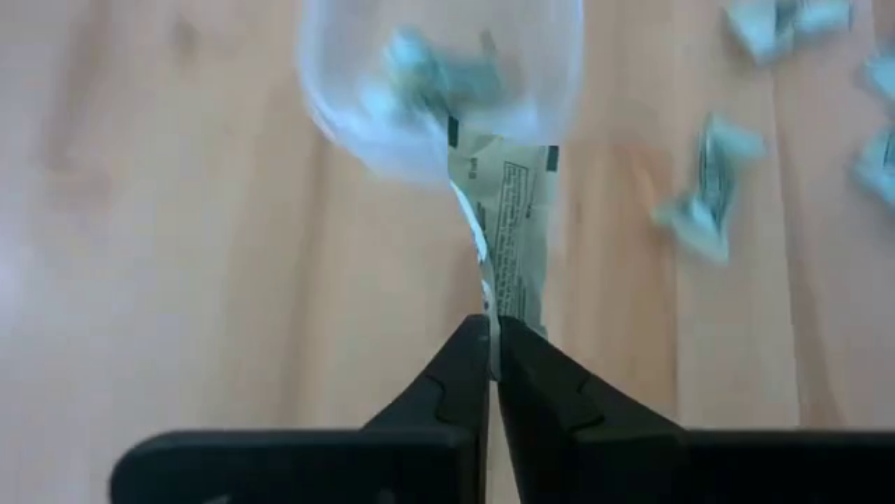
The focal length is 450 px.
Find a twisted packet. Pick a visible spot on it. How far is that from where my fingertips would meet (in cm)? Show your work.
Where the fingertips would meet: at (493, 335), depth ≈ 11.0 cm
Twisted packet: at (694, 214), depth ≈ 17.0 cm
Forward = object depth - fingertip depth = 17.0 - 11.0 = 6.0 cm
Right of the fingertips ≈ 8.1 cm
Down from the fingertips ≈ -3.5 cm
Total distance = √(forward² + right² + down²) = √(6.0² + 8.1² + (-3.5)²) = 10.7 cm
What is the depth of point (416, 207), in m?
0.180
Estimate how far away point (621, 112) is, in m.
0.189
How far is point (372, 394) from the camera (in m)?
0.165
